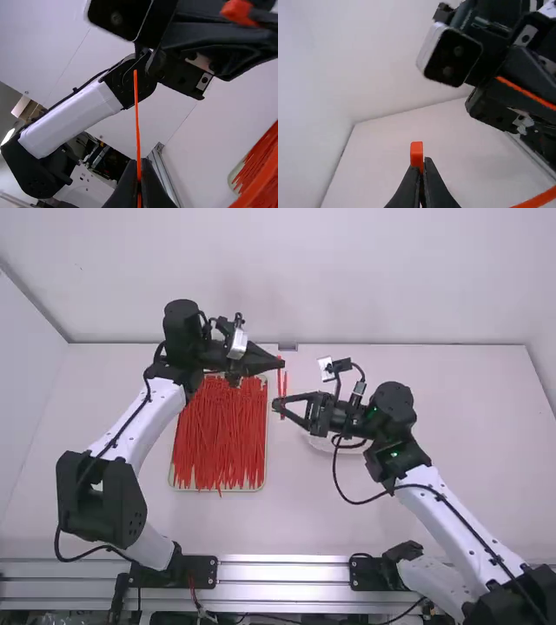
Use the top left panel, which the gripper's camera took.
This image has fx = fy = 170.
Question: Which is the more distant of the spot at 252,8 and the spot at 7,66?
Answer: spot at 7,66

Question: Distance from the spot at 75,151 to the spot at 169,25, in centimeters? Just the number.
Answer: 177.6

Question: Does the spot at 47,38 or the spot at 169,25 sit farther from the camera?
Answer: spot at 47,38

